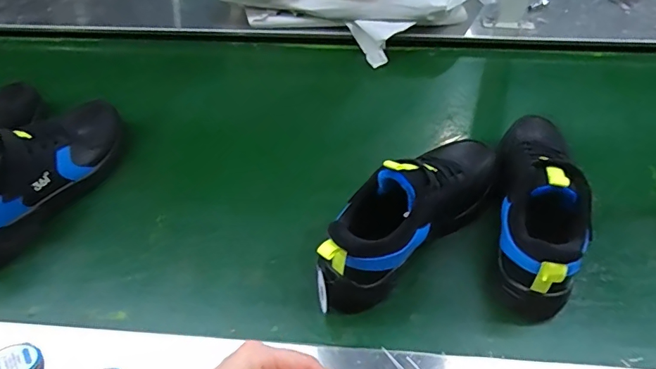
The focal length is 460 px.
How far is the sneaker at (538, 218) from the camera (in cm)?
54.9
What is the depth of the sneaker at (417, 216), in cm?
54.0
